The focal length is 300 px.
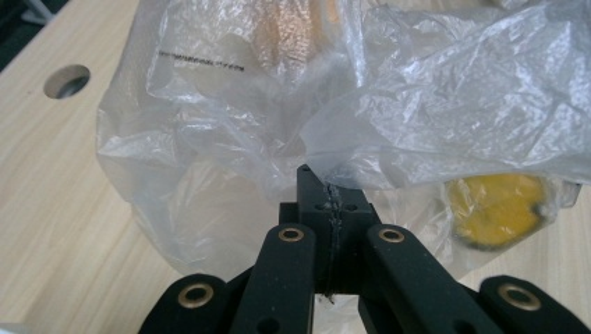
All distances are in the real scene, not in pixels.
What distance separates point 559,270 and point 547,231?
28mm

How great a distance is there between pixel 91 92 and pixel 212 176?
234mm

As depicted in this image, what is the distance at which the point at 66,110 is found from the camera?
30.7 centimetres

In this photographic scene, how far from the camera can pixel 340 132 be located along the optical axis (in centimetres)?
10.8

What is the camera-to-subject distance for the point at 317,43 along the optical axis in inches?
6.42

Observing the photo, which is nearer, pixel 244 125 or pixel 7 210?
pixel 244 125

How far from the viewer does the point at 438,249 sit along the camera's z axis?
7.81 inches

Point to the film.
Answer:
(452, 105)

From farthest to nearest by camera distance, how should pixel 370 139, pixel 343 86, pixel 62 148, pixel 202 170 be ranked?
pixel 62 148 → pixel 202 170 → pixel 343 86 → pixel 370 139

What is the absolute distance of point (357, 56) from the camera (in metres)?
0.153

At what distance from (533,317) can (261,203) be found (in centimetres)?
13.7

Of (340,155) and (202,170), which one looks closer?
(340,155)

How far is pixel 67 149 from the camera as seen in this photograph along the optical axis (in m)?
0.284

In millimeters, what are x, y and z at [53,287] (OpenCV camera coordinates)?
(-183, 91, 227)

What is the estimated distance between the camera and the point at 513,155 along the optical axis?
0.341 feet

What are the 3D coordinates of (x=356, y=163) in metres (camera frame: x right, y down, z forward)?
(0.020, -0.001, 0.103)

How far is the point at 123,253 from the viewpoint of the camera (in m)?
0.236
